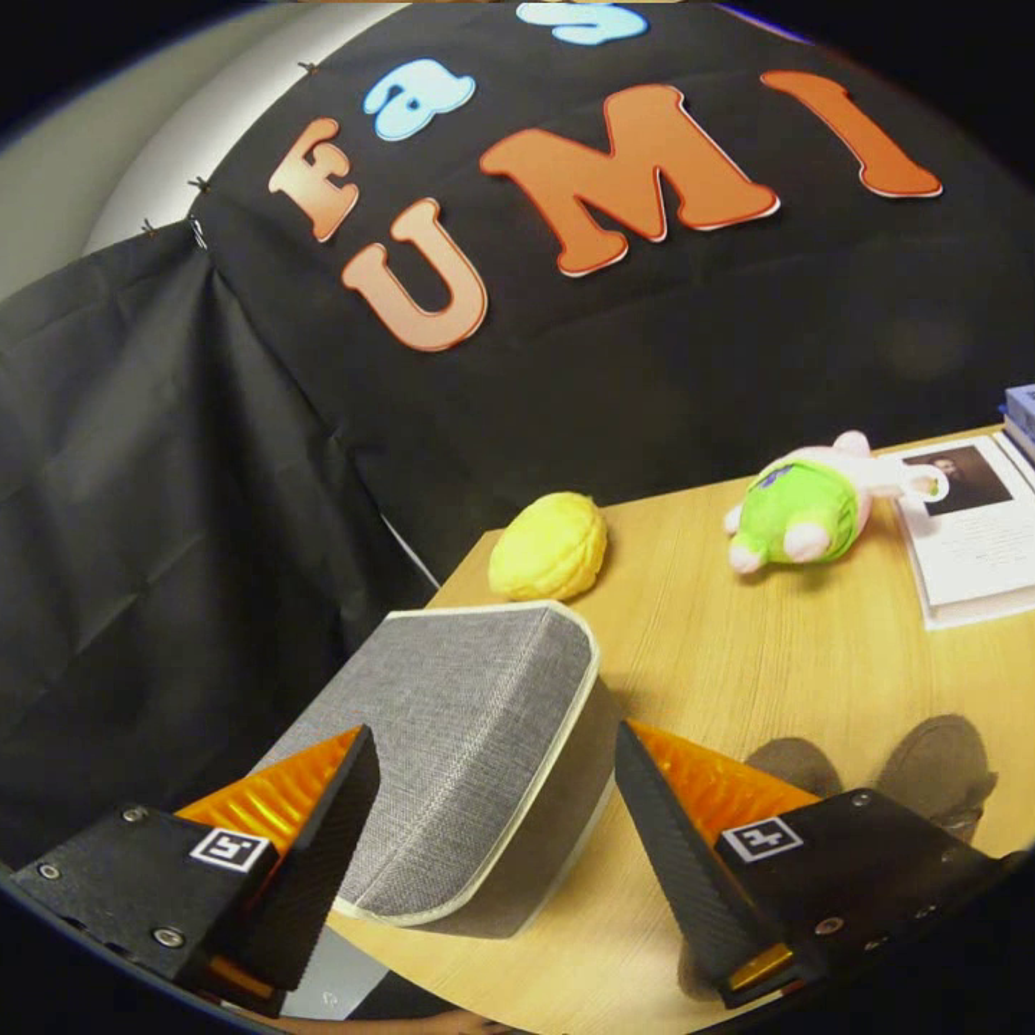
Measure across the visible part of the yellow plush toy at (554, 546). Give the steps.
Actual span ≈ 14.3 cm
Edge pixels: (494, 544), (606, 549)
Span in the image = sqrt((606 - 494)^2 + (549 - 544)^2) = 112 px
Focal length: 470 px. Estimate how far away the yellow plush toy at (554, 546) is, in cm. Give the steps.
Depth = focal length * actual span / span in the image = 470 * 14.3 / 112 = 60.0 cm
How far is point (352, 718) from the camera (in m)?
0.29
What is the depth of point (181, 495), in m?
0.83
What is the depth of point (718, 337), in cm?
56.0
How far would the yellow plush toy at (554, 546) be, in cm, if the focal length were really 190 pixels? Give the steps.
Depth = focal length * actual span / span in the image = 190 * 14.3 / 112 = 24.3 cm
